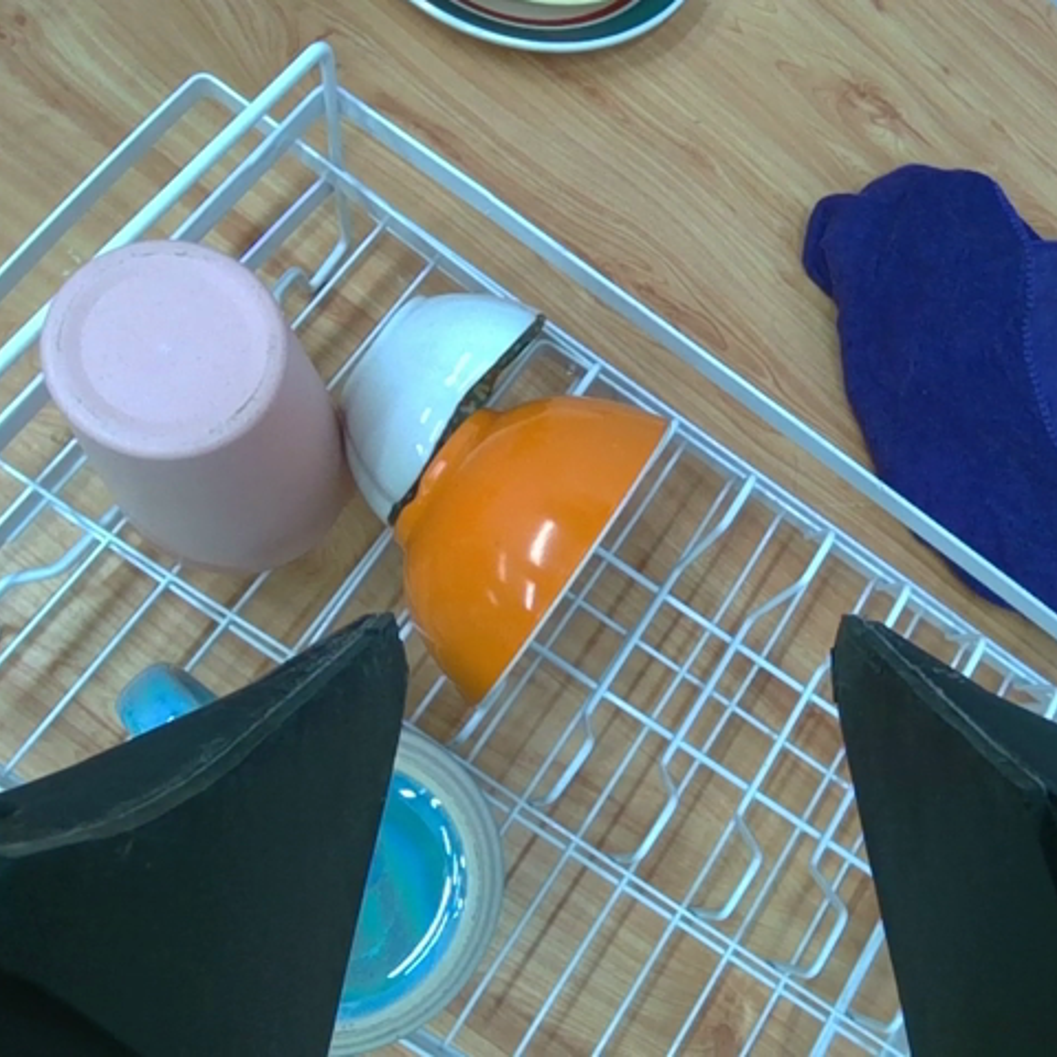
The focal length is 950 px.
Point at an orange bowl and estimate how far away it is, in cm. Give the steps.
Pixel: (536, 467)
Edge pixels: (421, 633), (585, 399)
Size in pixels = √((585 - 421)² + (633 - 399)²) = 286 px
True size ≈ 9.2 cm
Distance = focal length × true size / size in pixels = 950 × 9.2 / 286 = 30.6 cm
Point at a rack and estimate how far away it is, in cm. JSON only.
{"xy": [723, 780], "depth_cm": 43.2}
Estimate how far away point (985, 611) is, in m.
0.480
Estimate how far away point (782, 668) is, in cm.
45.3
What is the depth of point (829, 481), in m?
0.478
